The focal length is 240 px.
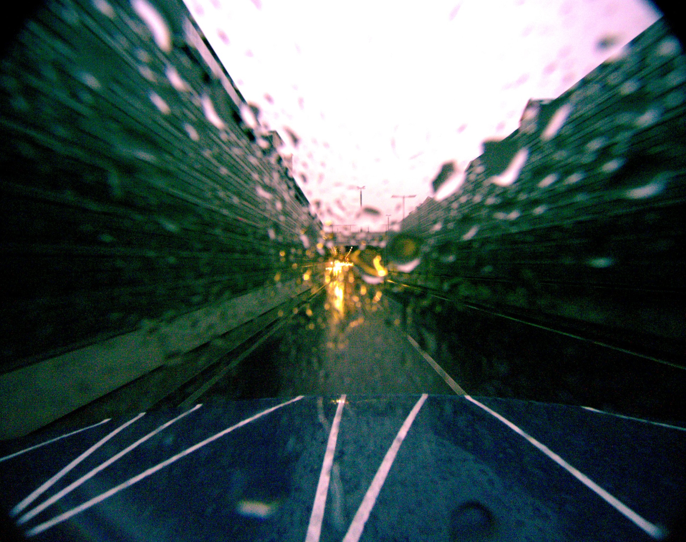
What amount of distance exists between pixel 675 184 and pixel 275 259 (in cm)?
1008

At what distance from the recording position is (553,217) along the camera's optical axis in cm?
639

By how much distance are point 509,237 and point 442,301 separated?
5984mm

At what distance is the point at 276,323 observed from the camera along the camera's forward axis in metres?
7.46

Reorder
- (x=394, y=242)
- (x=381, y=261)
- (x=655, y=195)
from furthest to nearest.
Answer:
(x=381, y=261) > (x=394, y=242) > (x=655, y=195)

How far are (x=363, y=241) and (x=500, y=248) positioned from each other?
82.4 feet

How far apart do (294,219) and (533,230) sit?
34.3 feet

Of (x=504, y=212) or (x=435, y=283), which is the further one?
(x=435, y=283)

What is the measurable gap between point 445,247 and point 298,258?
8.44 metres

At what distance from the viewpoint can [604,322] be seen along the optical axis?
4918 millimetres

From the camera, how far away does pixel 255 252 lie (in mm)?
7514

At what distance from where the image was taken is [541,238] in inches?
266

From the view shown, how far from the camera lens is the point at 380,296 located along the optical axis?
1450 centimetres

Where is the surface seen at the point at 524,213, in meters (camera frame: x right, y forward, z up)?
(5.55, 7.43, 1.87)

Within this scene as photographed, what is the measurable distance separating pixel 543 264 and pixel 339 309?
6.94 m

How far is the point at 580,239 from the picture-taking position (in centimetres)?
562

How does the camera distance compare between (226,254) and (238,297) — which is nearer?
(226,254)

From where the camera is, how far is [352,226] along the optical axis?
3331 cm

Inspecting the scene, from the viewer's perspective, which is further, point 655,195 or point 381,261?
point 381,261

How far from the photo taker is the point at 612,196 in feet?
16.2

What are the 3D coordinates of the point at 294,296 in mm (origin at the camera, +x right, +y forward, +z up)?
(-2654, 12781, -1200)

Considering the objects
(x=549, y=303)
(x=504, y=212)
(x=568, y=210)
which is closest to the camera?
(x=568, y=210)

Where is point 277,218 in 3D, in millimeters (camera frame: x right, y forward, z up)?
(-2767, 10011, 2275)
